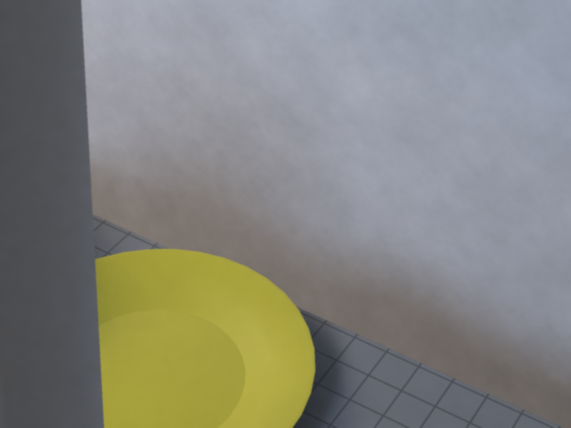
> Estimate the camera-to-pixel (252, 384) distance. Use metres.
Depth: 0.831 metres.
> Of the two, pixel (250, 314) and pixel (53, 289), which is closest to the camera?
Closer: pixel (53, 289)
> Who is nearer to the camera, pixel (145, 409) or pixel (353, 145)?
Pixel (145, 409) is closest.
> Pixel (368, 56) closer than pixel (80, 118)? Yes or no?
no
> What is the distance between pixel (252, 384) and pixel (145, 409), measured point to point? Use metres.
It's about 0.078 metres.
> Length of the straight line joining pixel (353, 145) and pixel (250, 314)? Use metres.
0.259 metres
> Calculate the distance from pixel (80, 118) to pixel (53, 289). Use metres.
My estimate is 0.040 metres.
